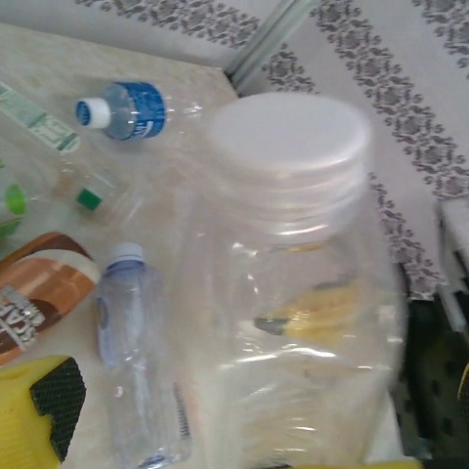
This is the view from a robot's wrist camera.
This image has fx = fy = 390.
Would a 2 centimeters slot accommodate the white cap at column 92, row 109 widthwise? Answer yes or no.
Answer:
no
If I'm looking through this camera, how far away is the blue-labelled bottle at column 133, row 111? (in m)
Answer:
0.412 meters
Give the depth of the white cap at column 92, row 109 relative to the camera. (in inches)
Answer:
15.2 inches
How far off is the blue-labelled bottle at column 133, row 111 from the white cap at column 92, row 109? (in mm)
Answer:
42 millimeters
